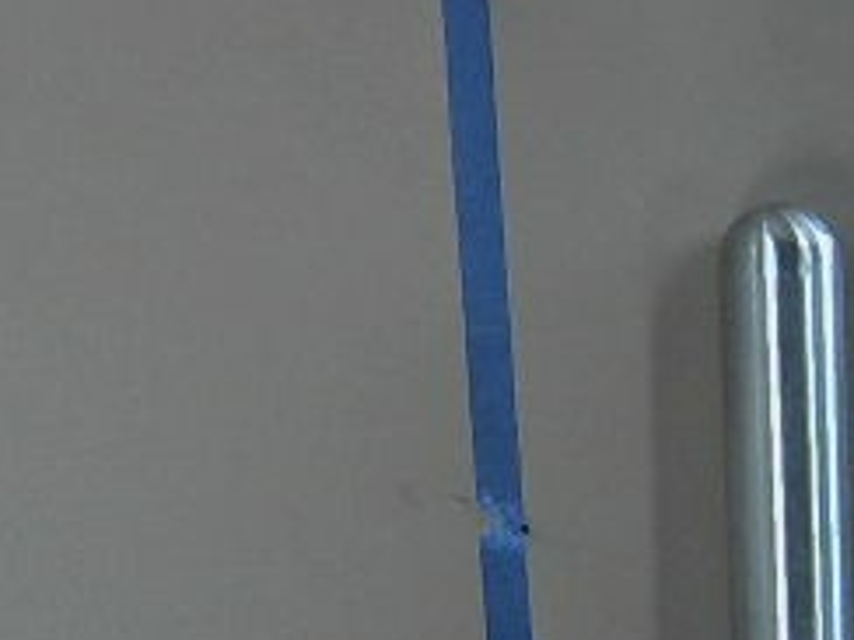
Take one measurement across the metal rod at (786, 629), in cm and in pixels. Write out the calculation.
Physical size ≈ 2.3 cm
Edges: (736, 631), (848, 628)
Apparent size = √((848 - 736)² + (631 - 628)²) = 112 px
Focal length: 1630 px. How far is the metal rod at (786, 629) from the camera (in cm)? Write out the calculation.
Distance from the camera = focal length · physical size / apparent size = 1630 · 2.3 / 112 = 33.5 cm
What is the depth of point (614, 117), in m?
0.345
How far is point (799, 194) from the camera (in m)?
0.347
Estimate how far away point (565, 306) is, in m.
0.348
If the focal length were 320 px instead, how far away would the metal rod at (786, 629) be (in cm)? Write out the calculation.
Distance from the camera = focal length · physical size / apparent size = 320 · 2.3 / 112 = 6.6 cm
